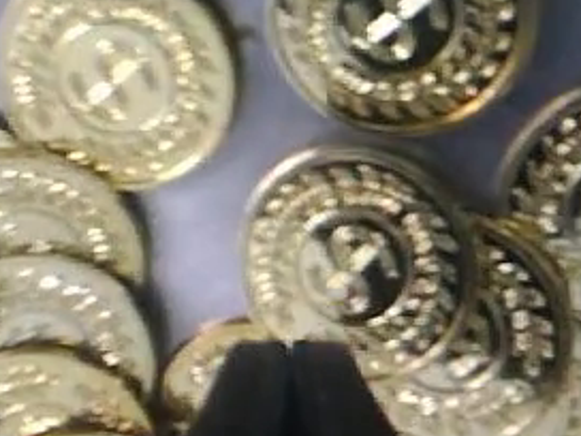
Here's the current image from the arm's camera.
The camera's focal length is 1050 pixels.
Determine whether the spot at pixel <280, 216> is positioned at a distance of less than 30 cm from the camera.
yes

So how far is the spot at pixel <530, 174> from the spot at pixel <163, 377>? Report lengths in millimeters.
Around 63 mm, point to point.

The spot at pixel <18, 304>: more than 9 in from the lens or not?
no

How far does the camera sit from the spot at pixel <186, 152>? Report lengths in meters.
The spot at pixel <186, 152> sits about 0.146 m away.

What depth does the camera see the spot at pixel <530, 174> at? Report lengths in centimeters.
13.9 cm, roughly.

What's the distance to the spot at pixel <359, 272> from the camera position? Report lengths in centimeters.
I'd estimate 14.6 cm.

